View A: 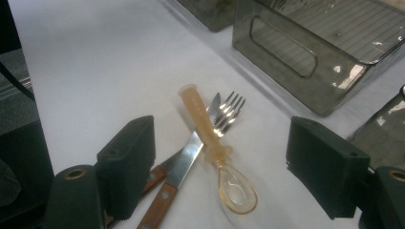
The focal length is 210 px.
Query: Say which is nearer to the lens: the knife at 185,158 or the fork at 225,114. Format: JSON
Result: {"answer": "knife"}
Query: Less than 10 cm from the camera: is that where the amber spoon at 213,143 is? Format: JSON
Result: {"answer": false}
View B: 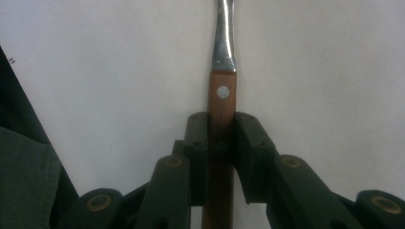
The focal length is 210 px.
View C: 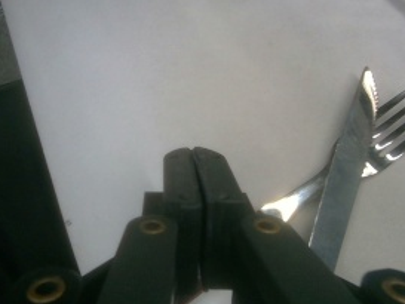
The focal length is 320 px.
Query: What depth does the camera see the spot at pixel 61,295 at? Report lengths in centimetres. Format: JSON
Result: {"answer_cm": 5.1}
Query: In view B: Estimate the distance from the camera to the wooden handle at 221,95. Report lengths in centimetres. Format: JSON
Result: {"answer_cm": 8.8}
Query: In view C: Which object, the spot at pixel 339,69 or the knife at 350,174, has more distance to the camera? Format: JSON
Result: {"answer": "spot at pixel 339,69"}
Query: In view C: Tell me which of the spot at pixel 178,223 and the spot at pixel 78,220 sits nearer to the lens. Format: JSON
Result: {"answer": "spot at pixel 178,223"}
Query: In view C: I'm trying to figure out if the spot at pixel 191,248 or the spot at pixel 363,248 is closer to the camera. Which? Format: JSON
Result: {"answer": "spot at pixel 191,248"}
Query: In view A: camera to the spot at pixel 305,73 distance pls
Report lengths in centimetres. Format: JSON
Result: {"answer_cm": 19.9}
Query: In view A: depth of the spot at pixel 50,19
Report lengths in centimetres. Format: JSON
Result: {"answer_cm": 33.1}
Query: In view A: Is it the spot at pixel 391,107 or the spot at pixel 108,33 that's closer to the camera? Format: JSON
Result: {"answer": "spot at pixel 391,107"}
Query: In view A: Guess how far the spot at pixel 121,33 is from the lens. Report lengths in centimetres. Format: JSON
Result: {"answer_cm": 30.5}
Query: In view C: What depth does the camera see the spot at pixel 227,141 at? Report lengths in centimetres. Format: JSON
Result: {"answer_cm": 16.9}
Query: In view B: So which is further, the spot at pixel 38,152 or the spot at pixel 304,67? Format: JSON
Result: {"answer": "spot at pixel 38,152"}
